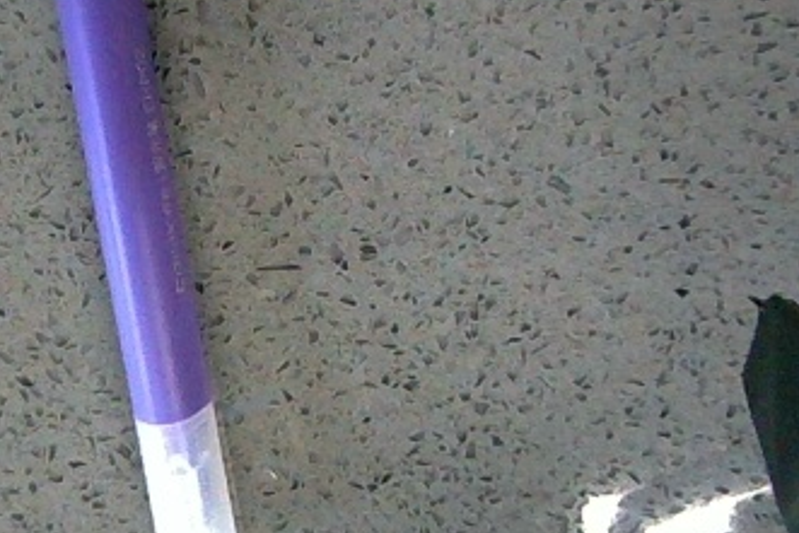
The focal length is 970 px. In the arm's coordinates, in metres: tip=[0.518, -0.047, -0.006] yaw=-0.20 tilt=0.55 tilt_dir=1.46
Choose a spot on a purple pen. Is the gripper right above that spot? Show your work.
Purple pen: at (131, 213)
Where the gripper would land: (327, 252)
Offset right in the image ≈ -0.036 m
Offset up in the image ≈ 0.007 m
Image right, in the arm's axes = (cos(yaw), sin(yaw)) = (cos(-0.20), sin(-0.20)) = (0.980, -0.199)
Image up, in the arm's axes = (-sin(yaw), cos(yaw)) = (0.199, 0.980)
Move = offset right * image right + offset up * image up = -0.036 * (0.980, -0.199) + 0.007 * (0.199, 0.980) = (-0.034, 0.014) m
Goal = tip + move = (0.518, -0.047) + (-0.034, 0.014) = (0.484, -0.033) m
Length of the move = sqrt((-0.034)^2 + 0.014^2) = 0.037 m
Lined up (within 0.02 m)? 0.037 >= 0.02, so no
